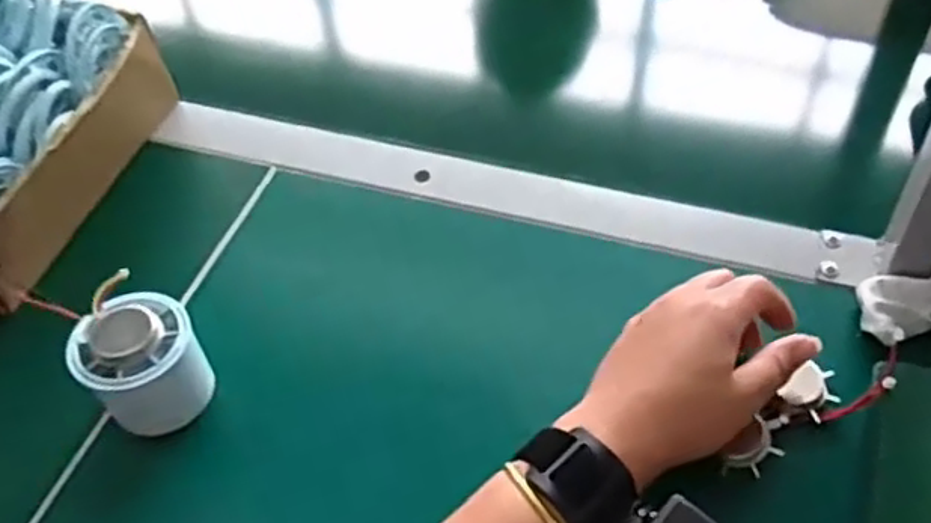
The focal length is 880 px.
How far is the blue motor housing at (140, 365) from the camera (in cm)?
43.9
